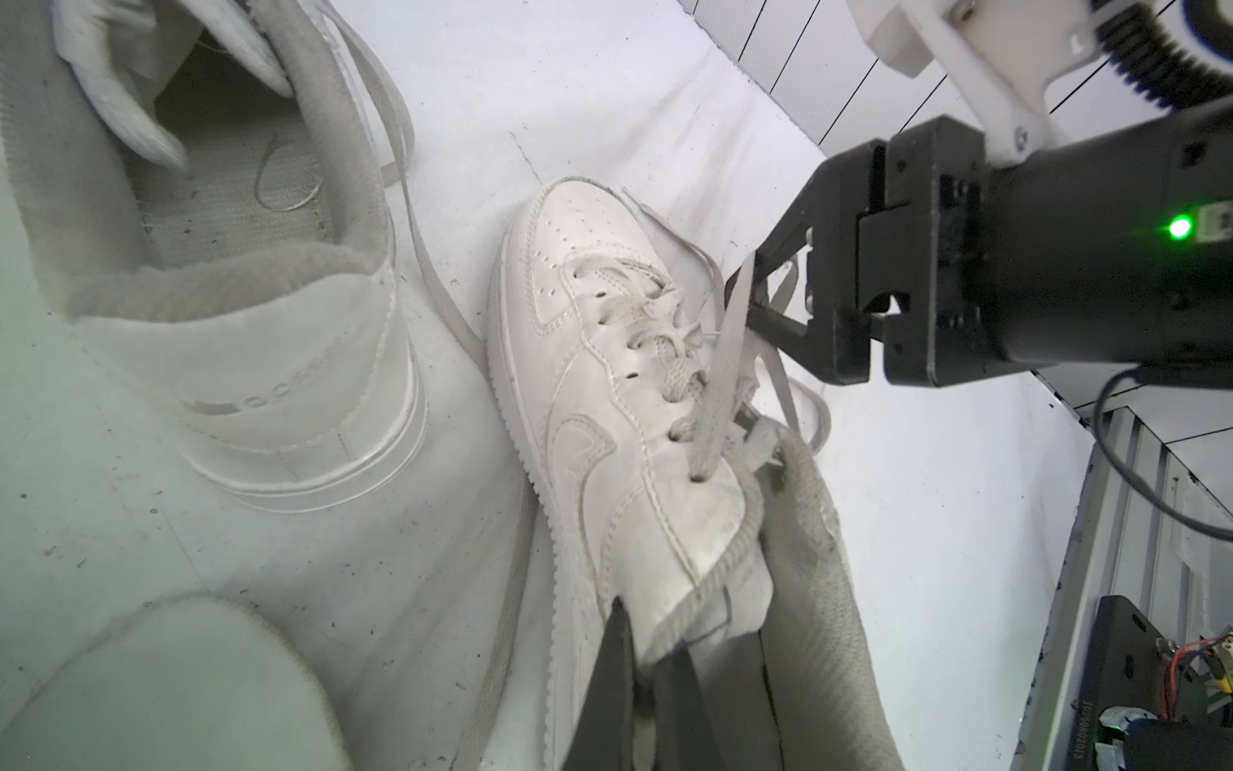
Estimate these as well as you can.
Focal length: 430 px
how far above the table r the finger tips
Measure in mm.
93 mm
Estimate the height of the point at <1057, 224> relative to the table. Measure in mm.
155 mm
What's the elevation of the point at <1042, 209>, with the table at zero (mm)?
154 mm
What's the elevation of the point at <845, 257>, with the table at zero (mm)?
119 mm
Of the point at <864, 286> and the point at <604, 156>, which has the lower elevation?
The point at <604, 156>
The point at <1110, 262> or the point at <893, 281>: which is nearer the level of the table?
The point at <893, 281>
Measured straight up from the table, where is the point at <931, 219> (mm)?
143 mm
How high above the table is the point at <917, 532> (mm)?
0 mm
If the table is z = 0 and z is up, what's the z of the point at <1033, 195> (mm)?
154 mm
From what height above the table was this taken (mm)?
195 mm
